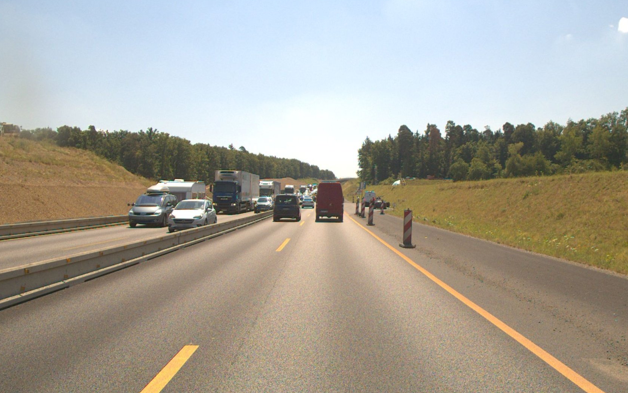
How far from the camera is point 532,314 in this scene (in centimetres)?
839

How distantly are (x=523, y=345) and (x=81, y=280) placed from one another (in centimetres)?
786

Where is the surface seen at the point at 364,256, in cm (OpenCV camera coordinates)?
(141, 159, 1688)

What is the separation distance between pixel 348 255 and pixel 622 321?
981cm

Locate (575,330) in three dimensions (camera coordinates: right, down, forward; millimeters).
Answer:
(3191, 1555, 7287)

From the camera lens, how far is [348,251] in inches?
724

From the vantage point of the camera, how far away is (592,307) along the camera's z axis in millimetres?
8970

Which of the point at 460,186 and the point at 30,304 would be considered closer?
the point at 30,304

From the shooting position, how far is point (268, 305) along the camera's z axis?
29.4 ft

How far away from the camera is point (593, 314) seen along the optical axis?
837 centimetres

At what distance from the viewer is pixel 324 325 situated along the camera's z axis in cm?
751

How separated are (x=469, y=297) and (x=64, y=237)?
19096 millimetres

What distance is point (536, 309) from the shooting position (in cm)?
866

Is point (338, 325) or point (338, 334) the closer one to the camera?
point (338, 334)

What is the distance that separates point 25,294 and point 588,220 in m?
22.6

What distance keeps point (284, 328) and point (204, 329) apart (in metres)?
0.96

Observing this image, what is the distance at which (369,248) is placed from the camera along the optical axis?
19.7 meters

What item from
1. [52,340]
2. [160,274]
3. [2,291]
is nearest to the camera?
[52,340]

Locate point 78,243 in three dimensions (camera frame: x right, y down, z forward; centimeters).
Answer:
(-810, 155, 2120)

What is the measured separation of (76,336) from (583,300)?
751 cm

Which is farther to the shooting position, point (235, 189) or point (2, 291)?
point (235, 189)

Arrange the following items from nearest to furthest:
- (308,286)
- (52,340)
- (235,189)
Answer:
(52,340)
(308,286)
(235,189)

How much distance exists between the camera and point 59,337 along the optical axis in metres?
6.89
